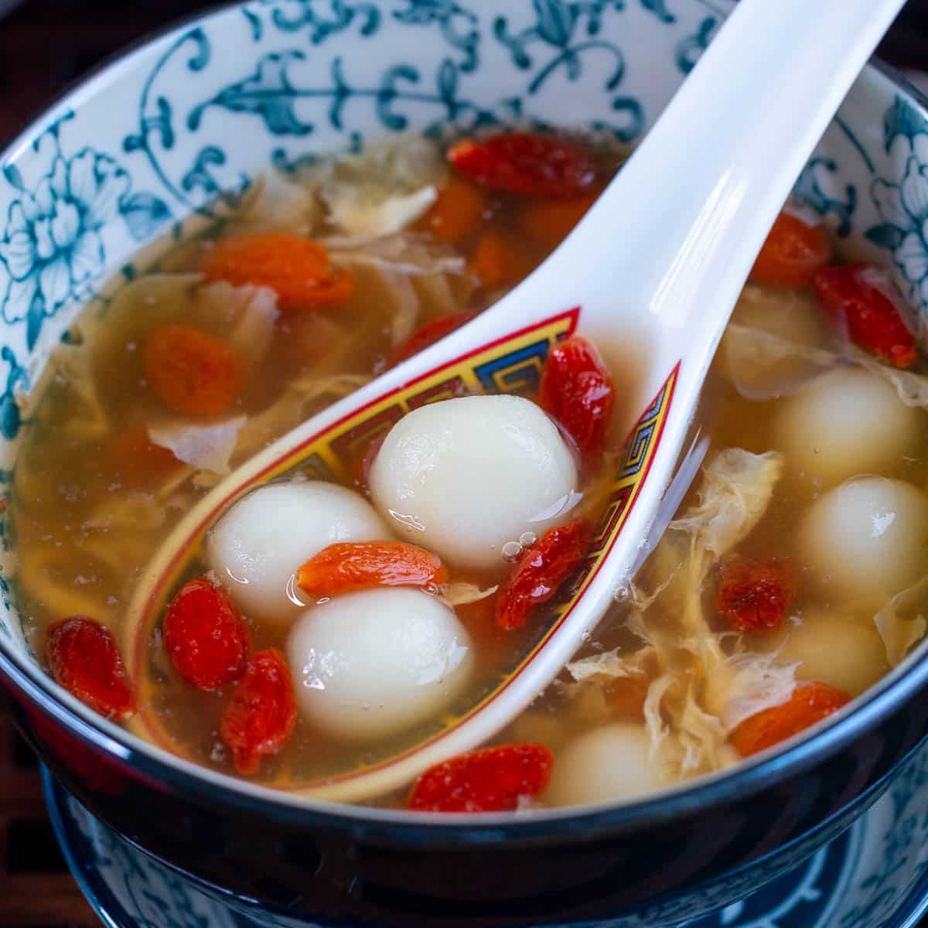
### Work out how far the white rice ball near column 474, row 476 is from the camera's viewpoint.
[A] 0.178 m
[B] 0.313 m
[A] 0.178 m

### What distance is there between the spot at column 486, row 582 and the white rice ball near column 474, row 476?
[A] 0.095 m
[B] 0.047 m
[C] 0.011 m
[D] 0.023 m
[C] 0.011 m

### Tell me the distance from the viewpoint to the goji berry near column 368, row 567.
[A] 0.090 m
[B] 0.338 m
[C] 0.175 m
[D] 0.655 m
[C] 0.175 m

### How far off is the spot at column 319, row 190 from the goji berry near column 368, row 567?
[A] 0.069 m
[B] 0.032 m
[A] 0.069 m

### depth of the spot at column 687, row 357
[A] 0.052 m
[B] 0.027 m
[C] 0.099 m
[D] 0.190 m
[D] 0.190 m

### Tell me whether the spot at column 486, row 582 is closer to the camera than the spot at column 319, row 190.
[A] Yes
[B] No
[A] Yes

### please estimate depth for the spot at column 196, row 400
[A] 0.101 m
[B] 0.198 m
[B] 0.198 m

### Between the spot at column 196, row 400 and the spot at column 687, row 357, how far is it?
[A] 0.031 m
[B] 0.057 m
[B] 0.057 m

